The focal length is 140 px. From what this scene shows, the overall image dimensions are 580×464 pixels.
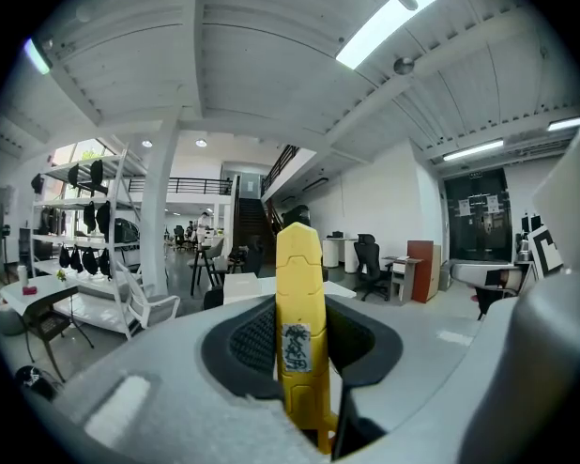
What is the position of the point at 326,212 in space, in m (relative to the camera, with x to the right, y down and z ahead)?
(1.104, -0.588, 4.195)

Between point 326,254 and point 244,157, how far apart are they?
638.1cm

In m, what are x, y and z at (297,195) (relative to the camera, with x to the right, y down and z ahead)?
(0.325, -1.491, 5.673)

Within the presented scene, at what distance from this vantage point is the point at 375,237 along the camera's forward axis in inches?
103.34

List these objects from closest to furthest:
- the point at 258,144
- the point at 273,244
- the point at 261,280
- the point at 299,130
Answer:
1. the point at 261,280
2. the point at 299,130
3. the point at 273,244
4. the point at 258,144

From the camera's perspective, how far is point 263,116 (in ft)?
5.500

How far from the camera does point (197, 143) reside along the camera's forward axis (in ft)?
16.739

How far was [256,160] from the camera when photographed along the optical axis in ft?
22.561

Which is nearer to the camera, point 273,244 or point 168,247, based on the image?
point 273,244

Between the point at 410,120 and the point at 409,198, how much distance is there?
50.14 inches

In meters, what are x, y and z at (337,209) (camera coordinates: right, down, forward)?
(1.308, -0.607, 3.736)

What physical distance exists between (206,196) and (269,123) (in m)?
5.681

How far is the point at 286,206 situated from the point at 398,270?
16.255 feet

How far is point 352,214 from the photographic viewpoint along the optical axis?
3.219 metres

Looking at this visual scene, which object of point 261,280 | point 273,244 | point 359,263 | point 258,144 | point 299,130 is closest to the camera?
point 261,280

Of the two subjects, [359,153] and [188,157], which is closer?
[359,153]

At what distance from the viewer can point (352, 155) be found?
235.5 cm

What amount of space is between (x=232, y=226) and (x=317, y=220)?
2698mm

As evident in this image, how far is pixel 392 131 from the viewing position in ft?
5.567

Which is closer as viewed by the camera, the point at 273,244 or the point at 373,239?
the point at 373,239

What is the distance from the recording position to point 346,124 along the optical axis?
1.591 m

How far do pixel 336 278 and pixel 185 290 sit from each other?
257.8cm

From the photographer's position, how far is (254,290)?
2.770 feet
